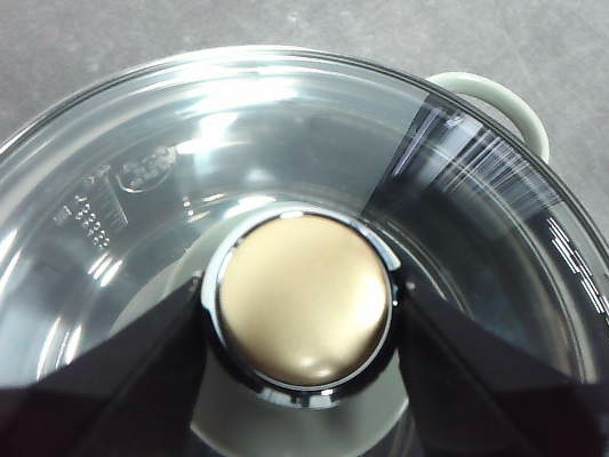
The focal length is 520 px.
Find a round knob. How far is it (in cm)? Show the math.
Position in the image: (304, 290)
Edges: (222, 272), (384, 326)
Apparent size = sqrt((384 - 222)**2 + (326 - 272)**2) = 171 px
Actual size ~ 3.5 cm
Depth = focal length * actual size / apparent size = 520 * 3.5 / 171 = 10.6 cm
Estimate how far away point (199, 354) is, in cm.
11.2
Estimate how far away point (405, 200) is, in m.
0.221
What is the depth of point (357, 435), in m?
0.117
